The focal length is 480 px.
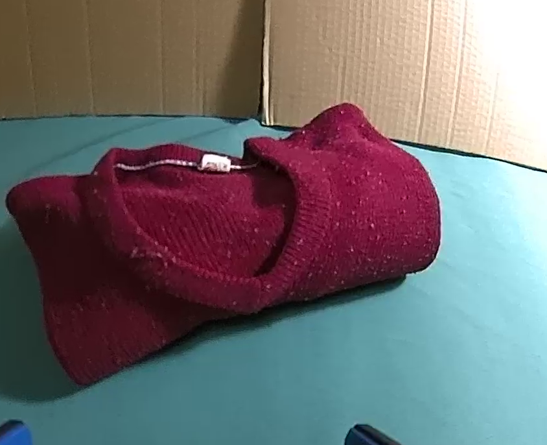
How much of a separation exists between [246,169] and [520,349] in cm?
24.6

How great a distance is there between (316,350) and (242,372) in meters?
0.050

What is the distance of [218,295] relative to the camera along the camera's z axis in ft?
0.861

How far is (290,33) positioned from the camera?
0.461m

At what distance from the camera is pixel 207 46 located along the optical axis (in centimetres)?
47.6

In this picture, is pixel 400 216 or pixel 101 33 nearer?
pixel 400 216

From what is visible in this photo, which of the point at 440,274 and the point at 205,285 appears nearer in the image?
the point at 205,285

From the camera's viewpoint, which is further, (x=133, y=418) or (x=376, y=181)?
(x=376, y=181)

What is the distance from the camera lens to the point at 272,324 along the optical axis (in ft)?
1.018

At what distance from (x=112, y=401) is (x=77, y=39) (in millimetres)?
392

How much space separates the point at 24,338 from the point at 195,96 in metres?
0.317

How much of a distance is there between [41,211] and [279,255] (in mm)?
163

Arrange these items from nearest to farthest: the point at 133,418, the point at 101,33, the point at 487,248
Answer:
the point at 133,418, the point at 487,248, the point at 101,33

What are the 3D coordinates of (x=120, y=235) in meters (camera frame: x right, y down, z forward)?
(-0.085, 0.006, 0.260)

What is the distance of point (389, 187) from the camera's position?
0.310 m

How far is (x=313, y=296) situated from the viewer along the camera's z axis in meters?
0.303

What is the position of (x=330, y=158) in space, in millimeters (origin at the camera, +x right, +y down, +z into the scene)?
(39, -44, 328)

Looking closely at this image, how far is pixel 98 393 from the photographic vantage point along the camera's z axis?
25.9cm

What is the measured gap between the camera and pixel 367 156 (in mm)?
327

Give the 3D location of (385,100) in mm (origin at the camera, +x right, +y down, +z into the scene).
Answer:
(121, -131, 491)

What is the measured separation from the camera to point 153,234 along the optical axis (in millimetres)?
264

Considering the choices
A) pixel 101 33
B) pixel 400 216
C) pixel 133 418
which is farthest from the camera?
pixel 101 33

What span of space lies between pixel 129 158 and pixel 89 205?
0.077 metres
